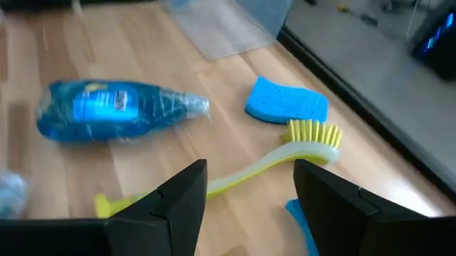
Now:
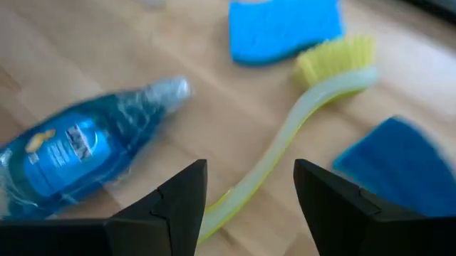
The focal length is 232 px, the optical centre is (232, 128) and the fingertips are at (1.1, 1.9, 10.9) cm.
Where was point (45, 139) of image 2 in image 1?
[100, 88]
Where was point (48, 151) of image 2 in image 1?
[98, 95]
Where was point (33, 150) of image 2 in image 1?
[89, 90]
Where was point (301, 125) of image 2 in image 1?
[272, 162]
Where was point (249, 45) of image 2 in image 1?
[260, 103]
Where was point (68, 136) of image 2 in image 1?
[116, 93]
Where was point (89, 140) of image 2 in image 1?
[128, 102]
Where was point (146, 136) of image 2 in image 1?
[164, 121]
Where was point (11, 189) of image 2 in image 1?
[59, 105]
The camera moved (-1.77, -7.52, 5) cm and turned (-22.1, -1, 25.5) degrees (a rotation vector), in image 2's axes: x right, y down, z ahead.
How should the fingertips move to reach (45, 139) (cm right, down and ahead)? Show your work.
Match in image 1: (100, 88)
Lens distortion: small
Corrected for the turn = (100, 88) rotated by (22.1, 1, -25.5) degrees = (67, 59)
Shift in y = 59 - 139 = -80 px
Pixels from centre = 59 - 128 = -69 px
Depth = (focal length * move down - pixels from centre * move ahead) / shift = (232 * (-7.52) - (-69) * 5) / (-80) = (-1744.64 - (-345)) / (-80) = -1399.64 / (-80) = 17.5 cm
Right of the camera ~ -14.3 cm
Down from the camera ~ 0.8 cm
Offset = (right, down, depth) - fingertips = (-14.3, 0.8, 17.5) - (1.1, 1.9, 10.9) = (-15.4, -1.1, 6.6) cm
Between the fingers? no
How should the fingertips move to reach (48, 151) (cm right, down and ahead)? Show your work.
Match in image 1: (98, 95)
Lens distortion: small
Corrected for the turn = (98, 95) rotated by (22.1, 1, -25.5) degrees = (71, 67)
Shift in y = 67 - 151 = -84 px
Pixels from centre = 67 - 128 = -61 px
Depth = (focal length * move down - pixels from centre * move ahead) / shift = (232 * (-7.52) - (-61) * 5) / (-84) = (-1744.64 - (-305)) / (-84) = -1439.64 / (-84) = 17.1 cm
Right of the camera = (x - centre x) * depth / focal length = (48 - 232) * 17.1 / 232 = -13.6 cm
Down from the camera = (y - centre y) * depth / focal length = (151 - 128) * 17.1 / 232 = 1.7 cm
Offset = (right, down, depth) - fingertips = (-13.6, 1.7, 17.1) - (1.1, 1.9, 10.9) = (-14.7, -0.2, 6.2) cm
Between the fingers? no
